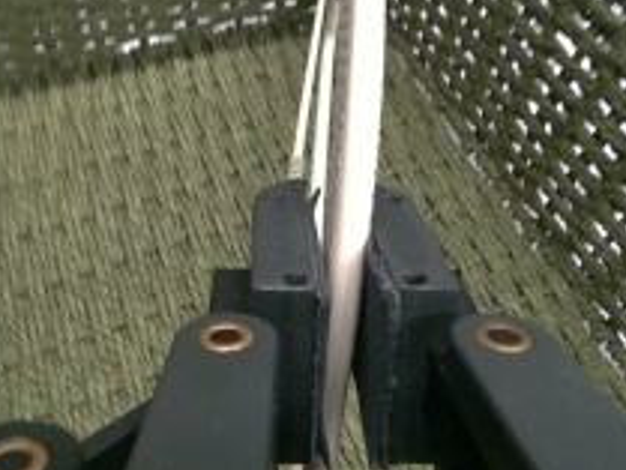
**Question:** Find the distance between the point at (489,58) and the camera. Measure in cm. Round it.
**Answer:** Around 28 centimeters.

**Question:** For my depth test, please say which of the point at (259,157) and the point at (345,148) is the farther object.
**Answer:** The point at (259,157).

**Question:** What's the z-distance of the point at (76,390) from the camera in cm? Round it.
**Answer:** Around 23 centimeters.

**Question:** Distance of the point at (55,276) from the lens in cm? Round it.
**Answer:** Around 25 centimeters.

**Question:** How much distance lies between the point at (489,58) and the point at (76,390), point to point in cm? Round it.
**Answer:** Around 21 centimeters.

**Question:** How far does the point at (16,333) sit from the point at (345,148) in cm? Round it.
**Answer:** Around 19 centimeters.

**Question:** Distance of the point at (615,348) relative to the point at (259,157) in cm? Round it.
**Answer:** Around 16 centimeters.

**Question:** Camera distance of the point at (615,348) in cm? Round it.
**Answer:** Around 26 centimeters.

